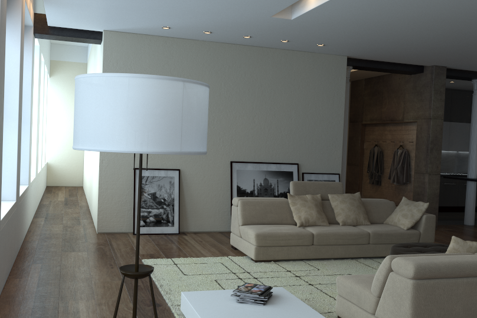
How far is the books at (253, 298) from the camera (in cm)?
420.2
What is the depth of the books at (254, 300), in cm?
420.2
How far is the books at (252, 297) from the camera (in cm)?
420.9
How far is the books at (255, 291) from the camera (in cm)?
420.8
